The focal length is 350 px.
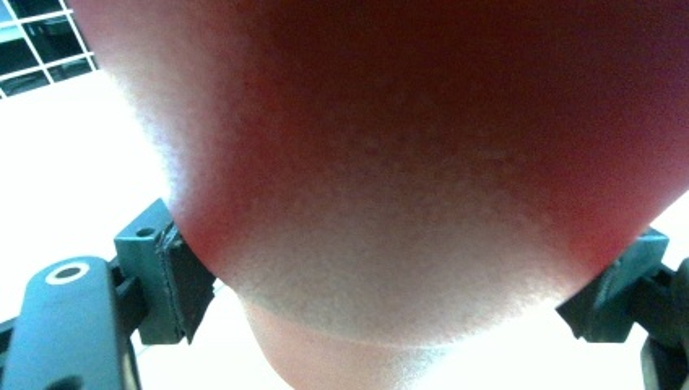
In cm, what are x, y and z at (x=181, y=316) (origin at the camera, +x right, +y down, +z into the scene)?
(-3.5, 2.6, 7.6)

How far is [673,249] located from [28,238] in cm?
41.8

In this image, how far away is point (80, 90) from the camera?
35.6 centimetres

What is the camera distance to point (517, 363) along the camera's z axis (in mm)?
176

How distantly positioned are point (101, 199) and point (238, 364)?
161 millimetres

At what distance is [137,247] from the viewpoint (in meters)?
0.07

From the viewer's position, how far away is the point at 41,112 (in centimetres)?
32.3

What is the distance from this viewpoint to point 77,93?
352mm

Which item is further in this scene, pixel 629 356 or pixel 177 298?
pixel 629 356

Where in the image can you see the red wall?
(407,163)

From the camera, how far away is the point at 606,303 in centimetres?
7.2

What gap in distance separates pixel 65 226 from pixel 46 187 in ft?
0.16

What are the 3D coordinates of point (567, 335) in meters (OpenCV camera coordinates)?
(0.122, 0.077, 0.189)

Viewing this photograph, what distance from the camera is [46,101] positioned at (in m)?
0.34

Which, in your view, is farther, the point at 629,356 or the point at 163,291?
the point at 629,356

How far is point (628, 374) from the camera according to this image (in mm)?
174

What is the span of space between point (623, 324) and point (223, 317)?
0.572 ft

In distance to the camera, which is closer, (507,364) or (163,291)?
(163,291)
